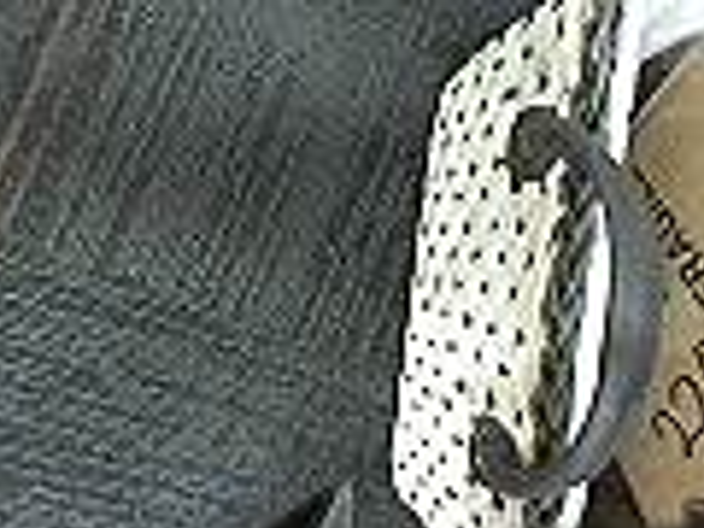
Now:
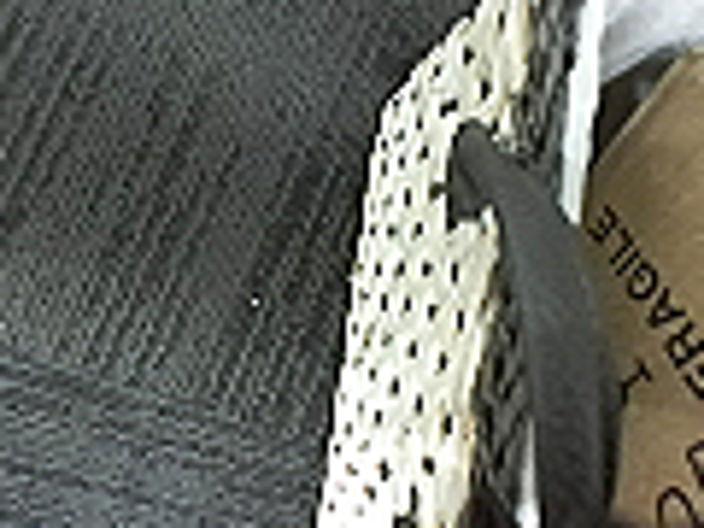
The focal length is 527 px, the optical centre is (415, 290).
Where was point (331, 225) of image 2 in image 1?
[394, 186]
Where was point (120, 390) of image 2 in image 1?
[224, 320]
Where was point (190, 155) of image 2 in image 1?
[279, 127]
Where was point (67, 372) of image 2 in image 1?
[184, 305]
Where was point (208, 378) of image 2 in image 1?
[293, 312]
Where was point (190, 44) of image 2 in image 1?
[278, 31]
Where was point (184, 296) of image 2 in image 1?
[275, 244]
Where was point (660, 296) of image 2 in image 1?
[675, 234]
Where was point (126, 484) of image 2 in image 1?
[231, 397]
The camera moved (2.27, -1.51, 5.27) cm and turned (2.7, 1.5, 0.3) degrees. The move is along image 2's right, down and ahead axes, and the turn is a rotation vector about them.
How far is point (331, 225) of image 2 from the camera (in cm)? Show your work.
Same point in image 1: (394, 186)
Lens distortion: small
With the camera's turn undone = (394, 186) rotated by (-2.7, -1.5, -0.3) degrees = (380, 212)
Parallax in x = 380 - 331 = 49 px
Pixels from centre = 380 - 415 = -35 px
Depth = (focal length · move right - pixels from centre · move ahead) / parallax = (527 · 2.27 - (-35) · 5.27) / 49 = (1196.29 - (-184.45)) / 49 = 1380.74 / 49 = 28.2 cm
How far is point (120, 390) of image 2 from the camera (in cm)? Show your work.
Same point in image 1: (224, 320)
Lens distortion: small
With the camera's turn undone = (224, 320) rotated by (-2.7, -1.5, -0.3) degrees = (208, 346)
Parallax in x = 208 - 120 = 88 px
Pixels from centre = 208 - 415 = -207 px
Depth = (focal length · move right - pixels from centre · move ahead) / parallax = (527 · 2.27 - (-207) · 5.27) / 88 = (1196.29 - (-1090.89)) / 88 = 2287.18 / 88 = 26.0 cm
